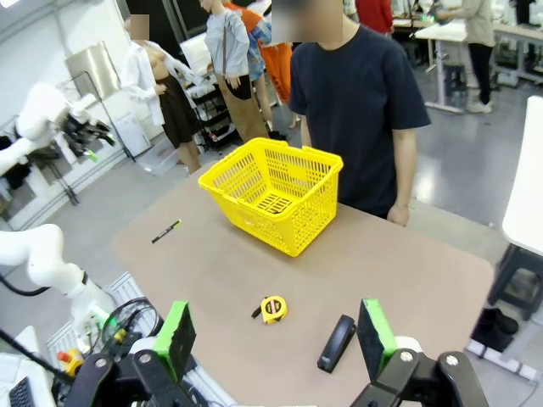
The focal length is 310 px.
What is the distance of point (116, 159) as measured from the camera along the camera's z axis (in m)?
4.192

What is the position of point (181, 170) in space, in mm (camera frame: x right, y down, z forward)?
(-1009, -454, 3349)

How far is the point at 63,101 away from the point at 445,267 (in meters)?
1.112

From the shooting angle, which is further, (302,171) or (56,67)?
(56,67)

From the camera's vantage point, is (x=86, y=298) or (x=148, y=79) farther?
(x=148, y=79)

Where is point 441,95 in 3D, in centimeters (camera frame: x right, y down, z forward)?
(189.9, -129.4, 290.6)

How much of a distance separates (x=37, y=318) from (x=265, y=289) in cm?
270.2

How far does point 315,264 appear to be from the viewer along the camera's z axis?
30.46 inches

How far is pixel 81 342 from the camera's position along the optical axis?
88.8 cm

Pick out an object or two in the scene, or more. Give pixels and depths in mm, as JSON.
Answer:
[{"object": "stapler", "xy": [336, 342], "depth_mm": 553}, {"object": "tape measure", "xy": [273, 309], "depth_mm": 684}]

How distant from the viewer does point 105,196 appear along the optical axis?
3.494 m

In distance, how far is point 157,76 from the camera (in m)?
2.142

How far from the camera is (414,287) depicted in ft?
2.102

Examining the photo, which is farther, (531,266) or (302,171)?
(531,266)

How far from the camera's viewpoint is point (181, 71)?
2.317m

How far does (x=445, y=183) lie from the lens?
213.8 centimetres

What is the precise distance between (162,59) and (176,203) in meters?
1.633

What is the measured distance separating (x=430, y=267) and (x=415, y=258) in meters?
0.047
